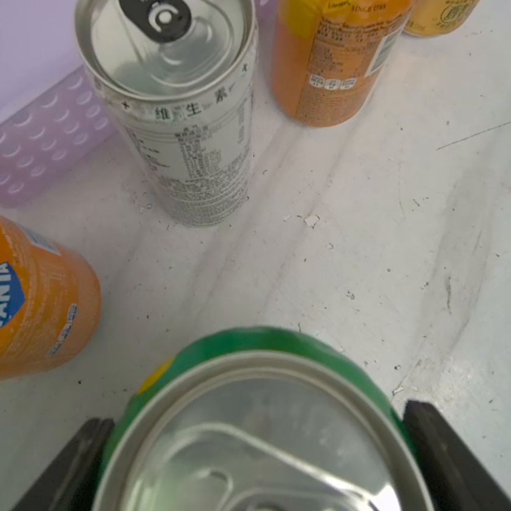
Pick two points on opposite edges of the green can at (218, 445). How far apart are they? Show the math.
True size ≈ 5.3 cm
Edges: (107, 445), (407, 445)
Size in the image = 407 - 107 = 300 px
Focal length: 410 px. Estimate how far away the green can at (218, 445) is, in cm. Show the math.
Depth = focal length * true size / size in the image = 410 * 5.3 / 300 = 7.2 cm
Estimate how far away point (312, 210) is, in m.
0.250
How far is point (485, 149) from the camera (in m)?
0.262
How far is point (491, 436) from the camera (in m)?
0.223
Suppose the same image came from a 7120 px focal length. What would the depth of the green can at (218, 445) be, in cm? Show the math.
Depth = focal length * true size / size in the image = 7120 * 5.3 / 300 = 125.8 cm
